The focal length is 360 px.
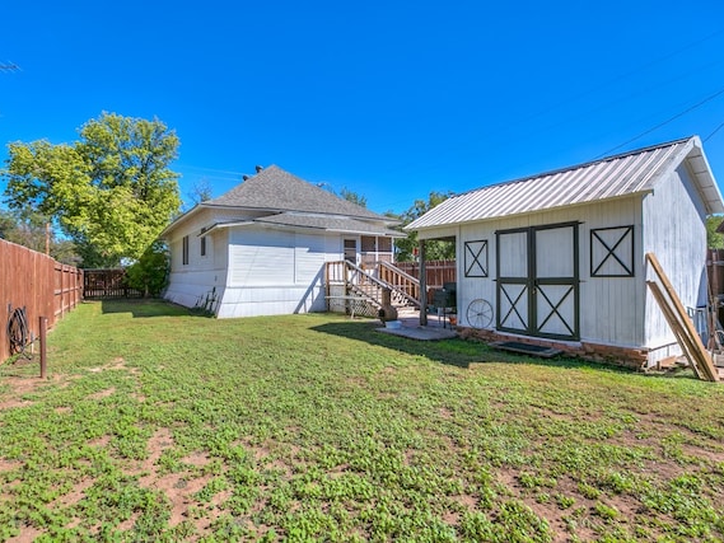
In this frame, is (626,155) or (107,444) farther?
(626,155)

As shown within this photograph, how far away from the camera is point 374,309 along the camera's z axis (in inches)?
488

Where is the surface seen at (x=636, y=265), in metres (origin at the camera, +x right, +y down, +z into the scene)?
(4.30, -0.10, 5.88)

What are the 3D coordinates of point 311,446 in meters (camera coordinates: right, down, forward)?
(-0.46, 1.55, 3.16)

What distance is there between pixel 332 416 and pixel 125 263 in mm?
36622

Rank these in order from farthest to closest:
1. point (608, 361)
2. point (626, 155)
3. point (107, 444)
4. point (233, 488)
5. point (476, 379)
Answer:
1. point (626, 155)
2. point (608, 361)
3. point (476, 379)
4. point (107, 444)
5. point (233, 488)

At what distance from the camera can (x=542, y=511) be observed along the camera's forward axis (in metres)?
2.40

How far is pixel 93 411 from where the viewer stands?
3858 mm

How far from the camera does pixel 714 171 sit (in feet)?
24.3

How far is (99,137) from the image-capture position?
2342 cm

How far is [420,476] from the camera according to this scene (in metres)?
2.74

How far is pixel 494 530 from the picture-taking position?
7.15 feet

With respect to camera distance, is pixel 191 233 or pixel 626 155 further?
pixel 191 233

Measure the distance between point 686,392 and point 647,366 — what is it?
1.18 metres

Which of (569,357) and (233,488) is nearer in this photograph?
(233,488)

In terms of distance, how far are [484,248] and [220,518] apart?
23.4 ft

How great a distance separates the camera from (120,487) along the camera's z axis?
98.2 inches

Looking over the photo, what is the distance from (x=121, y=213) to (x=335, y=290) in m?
16.0

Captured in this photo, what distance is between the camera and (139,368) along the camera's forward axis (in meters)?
5.70

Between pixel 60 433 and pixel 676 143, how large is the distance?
994cm

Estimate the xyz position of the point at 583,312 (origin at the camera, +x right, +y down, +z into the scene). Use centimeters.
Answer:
(387, 71, 653)

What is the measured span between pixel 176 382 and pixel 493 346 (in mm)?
5753

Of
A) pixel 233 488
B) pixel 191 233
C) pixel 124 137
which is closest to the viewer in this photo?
pixel 233 488
